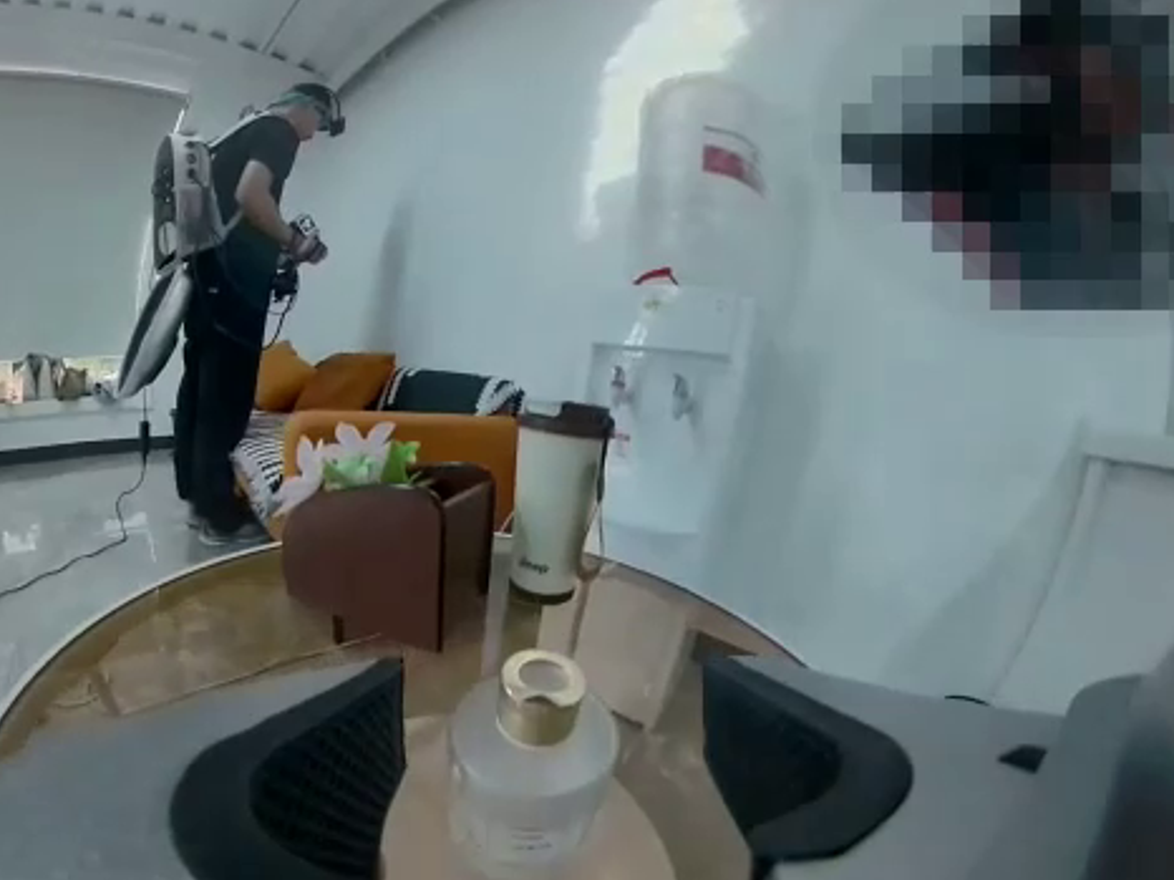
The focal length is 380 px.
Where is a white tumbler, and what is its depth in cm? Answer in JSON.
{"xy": [565, 440], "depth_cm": 30.8}
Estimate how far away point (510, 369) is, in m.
1.208
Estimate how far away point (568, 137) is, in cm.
97.3
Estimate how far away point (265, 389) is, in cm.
152.2
